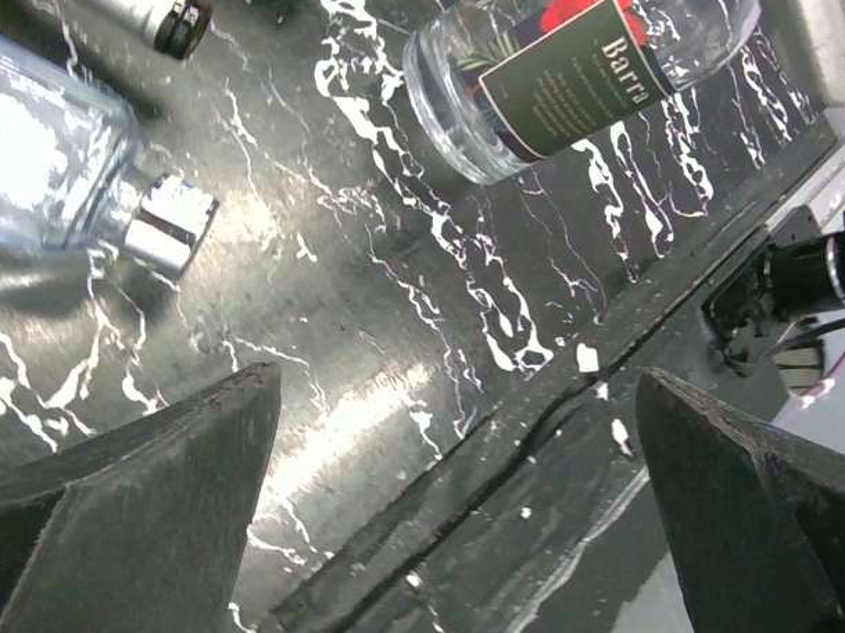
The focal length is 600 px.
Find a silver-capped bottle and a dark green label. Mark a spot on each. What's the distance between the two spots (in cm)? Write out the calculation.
Silver-capped bottle: pixel (15, 143), depth ≈ 17.6 cm
Dark green label: pixel (580, 78), depth ≈ 27.1 cm
Offset across the image ≈ 19.4 cm
Depth offset = 27.1 - 17.6 = 9.5 cm
Distance = √(offset across the image² + depth offset²) = √(19.4² + 9.5²) = 21.6 cm
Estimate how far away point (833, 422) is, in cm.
53.7
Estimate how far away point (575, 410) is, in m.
0.386
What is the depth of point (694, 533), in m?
0.112
